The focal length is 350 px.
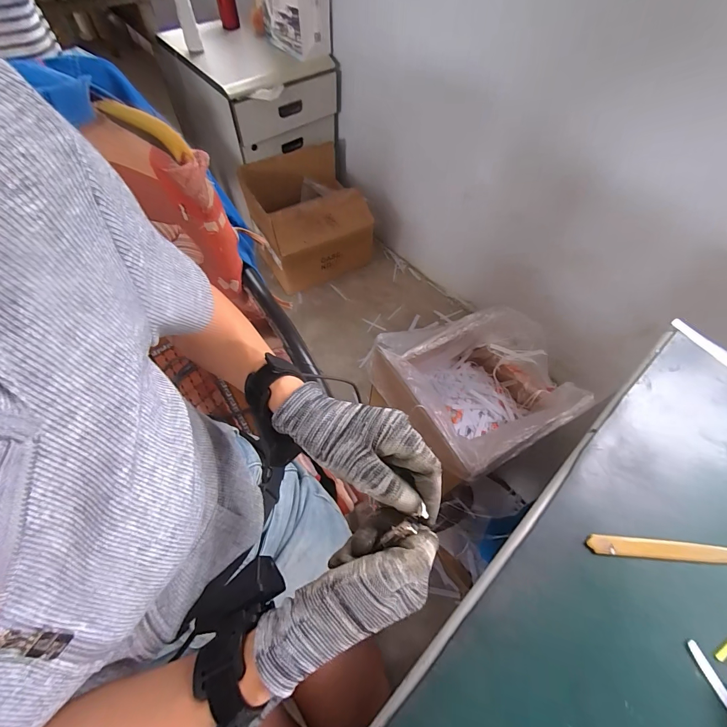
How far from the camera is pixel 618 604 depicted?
1.040ft

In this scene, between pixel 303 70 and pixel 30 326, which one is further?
pixel 303 70

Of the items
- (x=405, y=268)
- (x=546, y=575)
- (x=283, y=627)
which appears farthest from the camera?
(x=405, y=268)

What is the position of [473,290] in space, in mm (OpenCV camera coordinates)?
(416, -274, 1330)

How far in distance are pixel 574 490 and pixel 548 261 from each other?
3.218ft

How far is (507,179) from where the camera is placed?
1.10 m

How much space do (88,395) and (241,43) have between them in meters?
1.51

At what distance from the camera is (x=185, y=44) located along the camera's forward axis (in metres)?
1.04

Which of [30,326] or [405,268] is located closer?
[30,326]

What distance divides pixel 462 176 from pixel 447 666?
1.28 metres

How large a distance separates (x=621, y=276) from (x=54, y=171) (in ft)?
4.08

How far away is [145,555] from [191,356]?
21.0 centimetres

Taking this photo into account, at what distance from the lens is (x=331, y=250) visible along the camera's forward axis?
1.26 meters

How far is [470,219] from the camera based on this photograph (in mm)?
1250

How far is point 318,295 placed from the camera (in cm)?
135.8

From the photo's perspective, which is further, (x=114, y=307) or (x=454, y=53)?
(x=454, y=53)

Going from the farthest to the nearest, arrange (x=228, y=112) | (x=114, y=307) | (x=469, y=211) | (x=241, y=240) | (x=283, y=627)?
(x=469, y=211)
(x=228, y=112)
(x=241, y=240)
(x=283, y=627)
(x=114, y=307)

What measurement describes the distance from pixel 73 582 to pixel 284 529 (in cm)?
29.7

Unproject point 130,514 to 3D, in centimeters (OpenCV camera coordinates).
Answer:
(-12.6, 8.2, 19.1)

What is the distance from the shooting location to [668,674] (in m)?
0.29

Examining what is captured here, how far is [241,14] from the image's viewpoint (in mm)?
1139

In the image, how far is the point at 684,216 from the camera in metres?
0.84

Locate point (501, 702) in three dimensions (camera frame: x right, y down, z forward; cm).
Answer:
(11.0, 27.1, 28.1)
